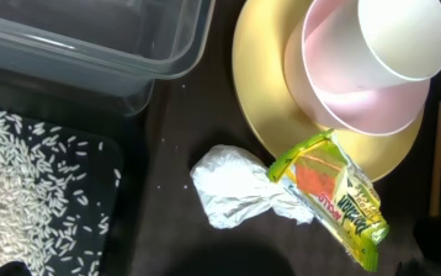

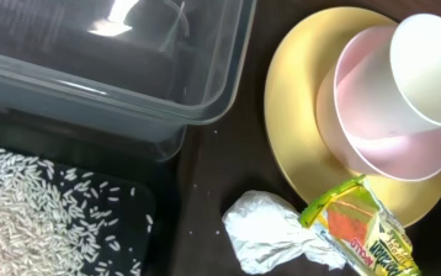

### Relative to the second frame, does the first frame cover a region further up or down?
down

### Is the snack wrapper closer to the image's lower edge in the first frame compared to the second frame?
no

